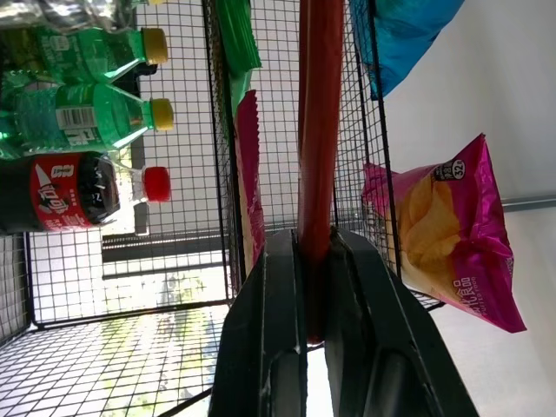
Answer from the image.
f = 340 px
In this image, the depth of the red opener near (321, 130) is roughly 7.2cm.
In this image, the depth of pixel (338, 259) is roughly 7.7cm.
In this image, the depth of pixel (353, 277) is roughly 7.1cm.
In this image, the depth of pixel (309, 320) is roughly 8.1cm.
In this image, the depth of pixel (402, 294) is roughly 6.6cm.
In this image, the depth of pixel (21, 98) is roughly 27.3cm.
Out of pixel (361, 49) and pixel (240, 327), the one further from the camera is pixel (361, 49).
